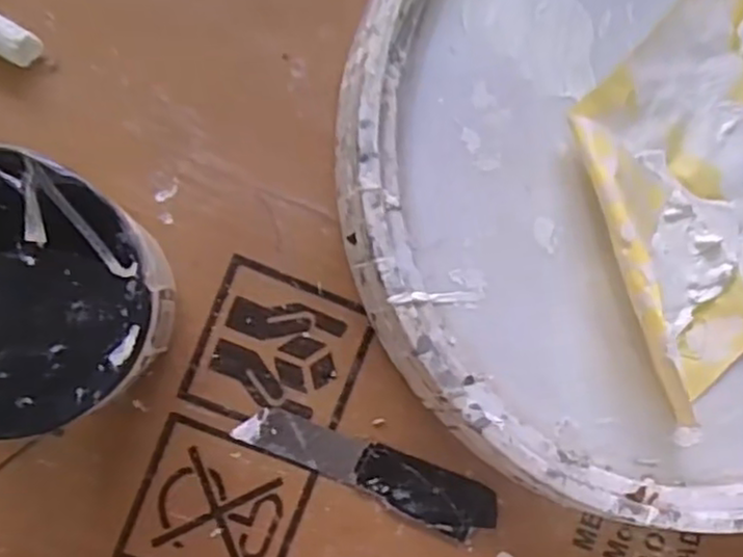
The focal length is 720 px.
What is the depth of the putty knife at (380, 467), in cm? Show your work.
Edges: (250, 417), (496, 526)
True span parallel to the image plane ~ 11.1 cm
Span in the image = sqrt((496 - 250)**2 + (526 - 417)**2) = 269 px
Distance from the camera = focal length * true span / span in the image = 720 * 11.1 / 269 = 29.7 cm
